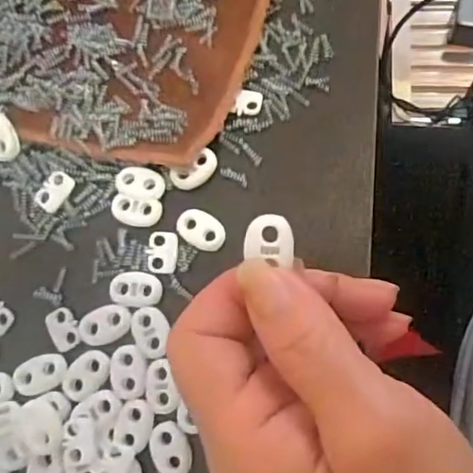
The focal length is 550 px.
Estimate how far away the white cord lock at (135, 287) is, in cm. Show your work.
Endpoints: (108, 289), (162, 289)
Real size ≈ 2.4 cm
Size in pixels = 162 - 108 = 54 px
Depth = focal length × real size / size in pixels = 550 × 2.4 / 54 = 24.4 cm
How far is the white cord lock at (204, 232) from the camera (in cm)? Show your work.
Endpoints: (178, 217), (223, 243)
Real size ≈ 2.3 cm
Size in pixels = √((223 - 178)² + (243 - 217)²) = 52 px
Depth = focal length × real size / size in pixels = 550 × 2.3 / 52 = 24.3 cm
